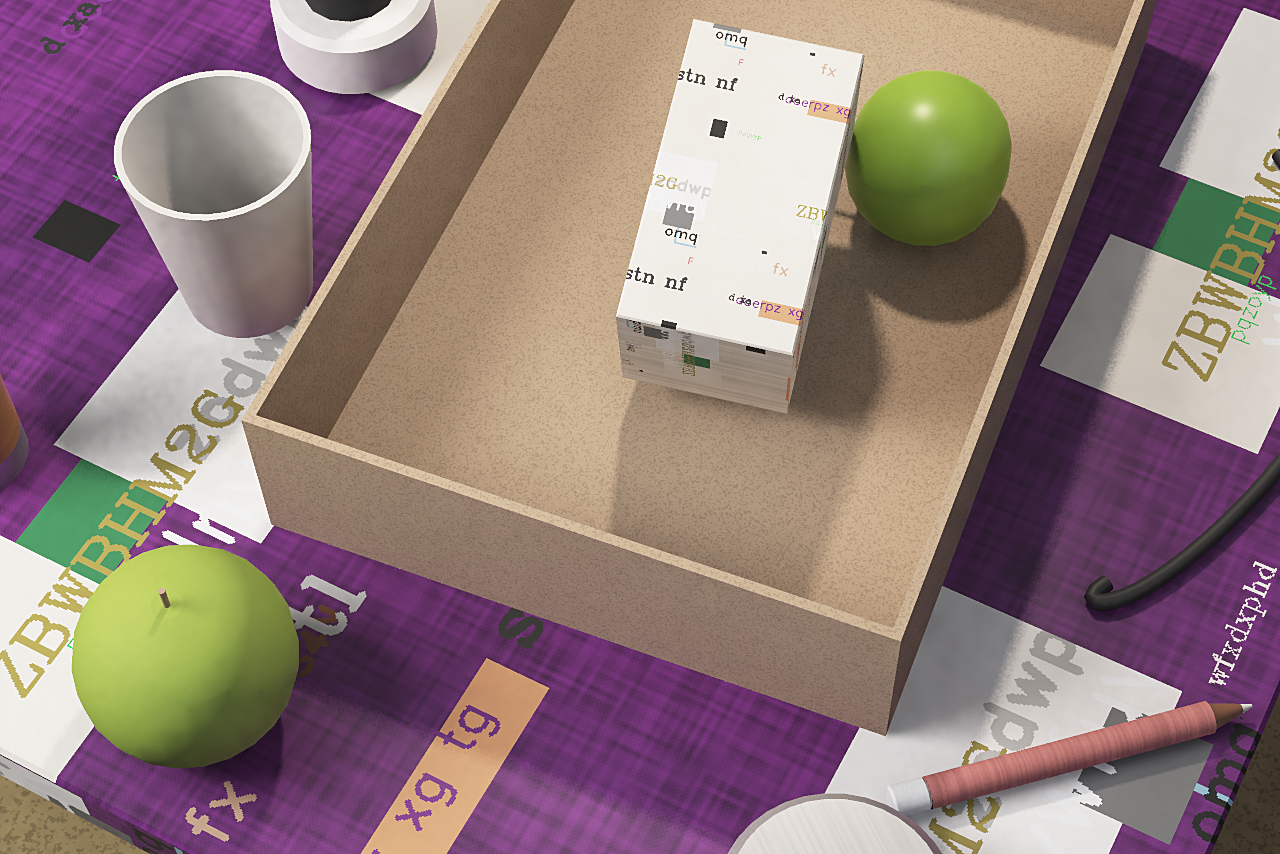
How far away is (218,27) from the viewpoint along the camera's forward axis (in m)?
1.08

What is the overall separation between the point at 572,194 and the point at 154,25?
0.23 meters

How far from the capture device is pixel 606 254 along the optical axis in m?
1.00

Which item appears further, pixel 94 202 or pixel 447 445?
pixel 94 202

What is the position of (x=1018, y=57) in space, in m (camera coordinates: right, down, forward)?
(0.174, -0.169, 1.061)

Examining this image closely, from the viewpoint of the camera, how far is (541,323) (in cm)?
98.2

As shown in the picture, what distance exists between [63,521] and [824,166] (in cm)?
33.7

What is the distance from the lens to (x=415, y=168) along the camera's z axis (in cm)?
95.3

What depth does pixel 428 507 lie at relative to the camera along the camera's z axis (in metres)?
0.87

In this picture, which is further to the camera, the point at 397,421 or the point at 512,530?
the point at 397,421

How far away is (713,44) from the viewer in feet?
2.97

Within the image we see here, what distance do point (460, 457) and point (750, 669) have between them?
0.514 ft

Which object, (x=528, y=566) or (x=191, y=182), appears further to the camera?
(x=191, y=182)

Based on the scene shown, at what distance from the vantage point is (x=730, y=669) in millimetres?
880

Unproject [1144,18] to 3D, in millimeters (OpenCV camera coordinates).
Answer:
(221, -179, 1013)

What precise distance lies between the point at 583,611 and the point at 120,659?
176mm

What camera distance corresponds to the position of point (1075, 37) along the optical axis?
1.07 metres

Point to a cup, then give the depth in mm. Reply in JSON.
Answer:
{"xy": [220, 169], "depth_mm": 978}
